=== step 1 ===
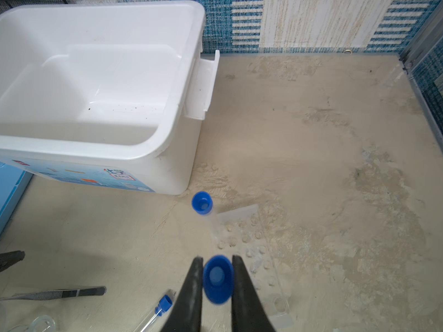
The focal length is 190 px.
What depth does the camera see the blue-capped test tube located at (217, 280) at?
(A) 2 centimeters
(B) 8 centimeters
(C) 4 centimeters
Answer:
(B)
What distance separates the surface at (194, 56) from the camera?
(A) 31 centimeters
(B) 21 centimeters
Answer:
(B)
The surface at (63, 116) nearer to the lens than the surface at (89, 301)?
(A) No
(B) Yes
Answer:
(A)
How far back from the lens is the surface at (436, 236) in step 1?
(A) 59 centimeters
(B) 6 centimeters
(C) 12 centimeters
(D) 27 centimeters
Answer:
(D)
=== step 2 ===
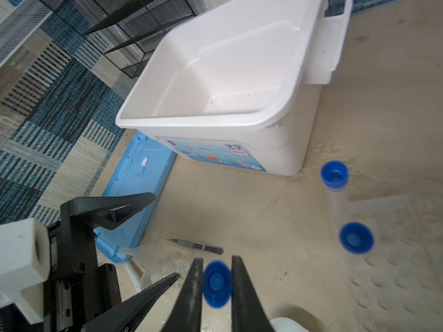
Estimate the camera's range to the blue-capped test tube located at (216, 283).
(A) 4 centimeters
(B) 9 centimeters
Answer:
(B)
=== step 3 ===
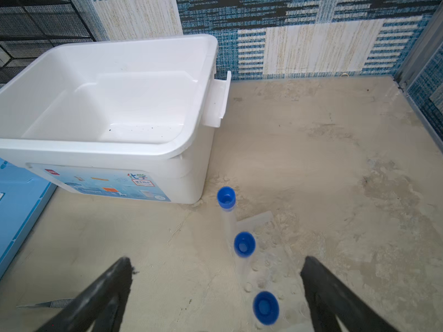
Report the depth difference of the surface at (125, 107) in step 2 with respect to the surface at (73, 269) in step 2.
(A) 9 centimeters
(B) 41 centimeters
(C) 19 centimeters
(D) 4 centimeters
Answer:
(C)
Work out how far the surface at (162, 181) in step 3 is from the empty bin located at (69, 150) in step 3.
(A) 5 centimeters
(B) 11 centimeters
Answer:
(B)
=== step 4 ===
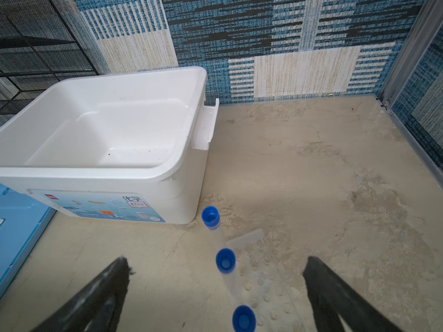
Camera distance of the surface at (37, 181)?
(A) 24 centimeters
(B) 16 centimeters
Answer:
(A)
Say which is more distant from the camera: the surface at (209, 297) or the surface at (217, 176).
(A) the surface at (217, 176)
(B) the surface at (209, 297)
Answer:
(A)
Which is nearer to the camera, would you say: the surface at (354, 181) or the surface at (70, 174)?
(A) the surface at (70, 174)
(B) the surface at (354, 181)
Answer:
(A)
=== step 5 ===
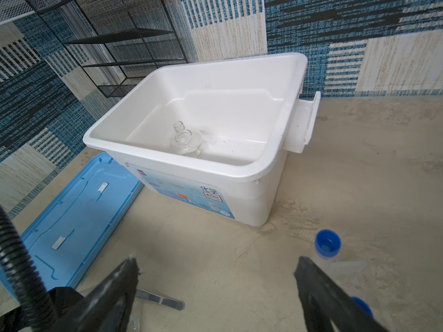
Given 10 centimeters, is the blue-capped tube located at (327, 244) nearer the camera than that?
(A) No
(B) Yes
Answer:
(A)
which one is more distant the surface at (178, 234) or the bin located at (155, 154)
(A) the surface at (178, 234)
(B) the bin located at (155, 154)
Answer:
(A)
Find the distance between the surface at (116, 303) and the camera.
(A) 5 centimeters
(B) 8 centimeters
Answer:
(B)
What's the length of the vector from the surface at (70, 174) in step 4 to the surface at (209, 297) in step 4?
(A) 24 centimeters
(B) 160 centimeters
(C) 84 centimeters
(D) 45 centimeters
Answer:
(A)
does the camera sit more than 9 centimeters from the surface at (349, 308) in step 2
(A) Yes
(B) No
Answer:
(A)
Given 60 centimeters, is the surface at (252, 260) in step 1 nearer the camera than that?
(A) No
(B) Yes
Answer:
(B)
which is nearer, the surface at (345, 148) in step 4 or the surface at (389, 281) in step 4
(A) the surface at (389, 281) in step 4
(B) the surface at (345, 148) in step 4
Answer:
(A)
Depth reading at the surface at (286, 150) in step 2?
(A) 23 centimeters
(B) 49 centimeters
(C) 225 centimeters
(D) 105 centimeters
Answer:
(A)
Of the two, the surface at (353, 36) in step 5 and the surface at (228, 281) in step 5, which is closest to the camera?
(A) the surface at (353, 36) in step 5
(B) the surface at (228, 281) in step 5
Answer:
(B)
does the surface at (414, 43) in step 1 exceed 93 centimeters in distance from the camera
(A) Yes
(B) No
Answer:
(B)
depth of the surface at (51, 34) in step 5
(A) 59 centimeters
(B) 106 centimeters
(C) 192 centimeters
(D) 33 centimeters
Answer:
(A)
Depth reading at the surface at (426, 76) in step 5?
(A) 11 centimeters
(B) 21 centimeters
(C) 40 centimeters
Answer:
(C)
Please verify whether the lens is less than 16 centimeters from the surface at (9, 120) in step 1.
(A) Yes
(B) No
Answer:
(B)
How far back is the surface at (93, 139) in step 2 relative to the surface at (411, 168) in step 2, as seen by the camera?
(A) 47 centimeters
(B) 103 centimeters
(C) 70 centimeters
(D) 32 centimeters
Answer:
(A)
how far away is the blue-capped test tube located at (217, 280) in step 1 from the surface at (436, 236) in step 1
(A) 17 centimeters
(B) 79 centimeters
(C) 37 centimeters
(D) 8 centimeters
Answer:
(C)
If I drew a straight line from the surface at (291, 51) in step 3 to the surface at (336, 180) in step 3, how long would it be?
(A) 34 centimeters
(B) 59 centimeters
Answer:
(A)
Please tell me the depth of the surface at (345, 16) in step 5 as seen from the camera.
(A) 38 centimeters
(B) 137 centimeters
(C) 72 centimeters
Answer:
(A)
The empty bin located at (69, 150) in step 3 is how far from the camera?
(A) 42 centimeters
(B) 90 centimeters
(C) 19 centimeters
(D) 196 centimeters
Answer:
(C)
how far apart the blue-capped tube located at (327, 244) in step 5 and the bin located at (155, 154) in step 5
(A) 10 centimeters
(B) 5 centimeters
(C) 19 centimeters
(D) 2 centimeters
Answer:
(C)
